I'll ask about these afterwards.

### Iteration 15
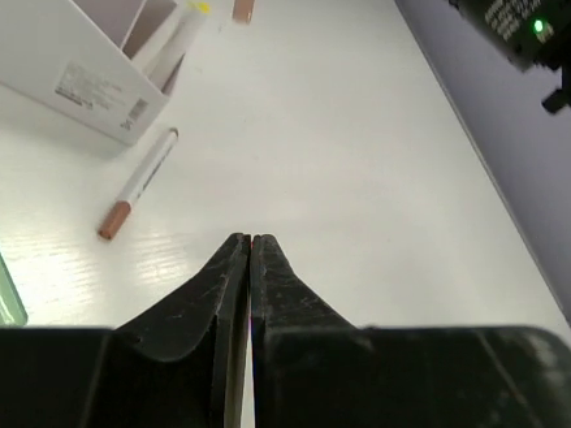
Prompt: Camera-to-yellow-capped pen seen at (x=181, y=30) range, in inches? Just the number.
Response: 15.8


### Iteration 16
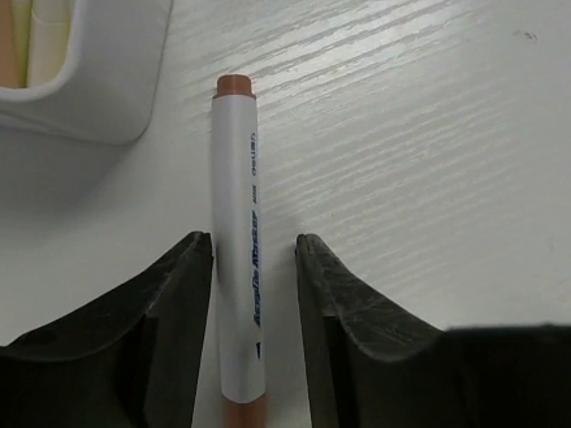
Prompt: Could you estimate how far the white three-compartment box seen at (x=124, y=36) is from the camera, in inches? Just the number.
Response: 4.1


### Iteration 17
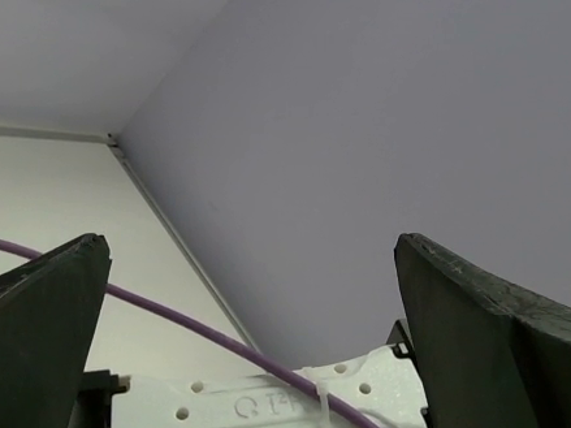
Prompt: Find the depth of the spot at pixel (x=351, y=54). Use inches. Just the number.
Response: 31.7

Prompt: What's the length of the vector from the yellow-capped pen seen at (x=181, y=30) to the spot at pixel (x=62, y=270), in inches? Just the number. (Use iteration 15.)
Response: 8.1

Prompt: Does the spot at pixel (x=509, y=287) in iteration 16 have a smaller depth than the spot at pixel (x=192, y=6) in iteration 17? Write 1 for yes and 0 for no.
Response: 1

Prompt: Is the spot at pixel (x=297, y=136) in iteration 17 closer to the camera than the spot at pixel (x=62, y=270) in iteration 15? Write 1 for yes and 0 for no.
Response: 0

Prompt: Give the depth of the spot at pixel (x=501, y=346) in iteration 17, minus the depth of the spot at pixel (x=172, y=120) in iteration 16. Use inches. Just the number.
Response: -2.6

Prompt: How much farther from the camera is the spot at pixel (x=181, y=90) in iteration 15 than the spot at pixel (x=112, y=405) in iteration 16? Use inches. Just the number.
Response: 16.2

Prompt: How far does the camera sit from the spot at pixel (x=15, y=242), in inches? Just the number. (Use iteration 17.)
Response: 25.5

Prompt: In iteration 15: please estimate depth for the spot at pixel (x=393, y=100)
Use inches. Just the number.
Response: 27.5

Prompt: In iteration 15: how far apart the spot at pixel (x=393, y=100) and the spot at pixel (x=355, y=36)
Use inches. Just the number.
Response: 4.3

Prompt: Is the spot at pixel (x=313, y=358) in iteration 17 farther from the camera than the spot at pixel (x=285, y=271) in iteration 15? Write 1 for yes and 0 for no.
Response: 1

